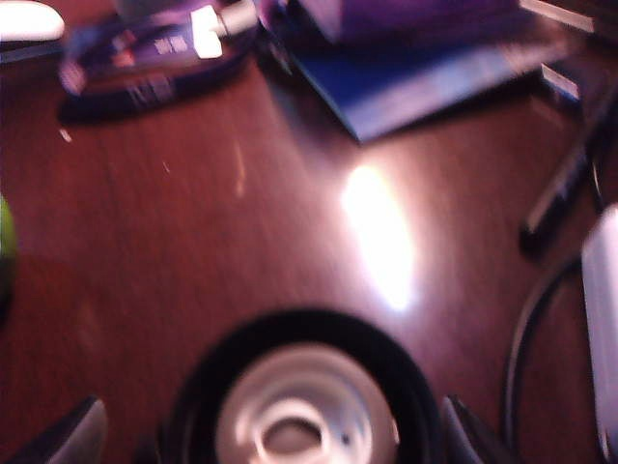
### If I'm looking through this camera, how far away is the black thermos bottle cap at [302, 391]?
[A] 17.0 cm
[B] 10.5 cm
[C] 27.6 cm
B

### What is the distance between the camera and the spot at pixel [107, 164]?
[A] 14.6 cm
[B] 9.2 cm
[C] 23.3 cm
C

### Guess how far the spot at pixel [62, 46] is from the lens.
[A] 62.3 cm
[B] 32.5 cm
B

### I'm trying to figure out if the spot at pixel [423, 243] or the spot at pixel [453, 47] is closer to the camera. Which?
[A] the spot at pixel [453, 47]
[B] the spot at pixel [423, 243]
B

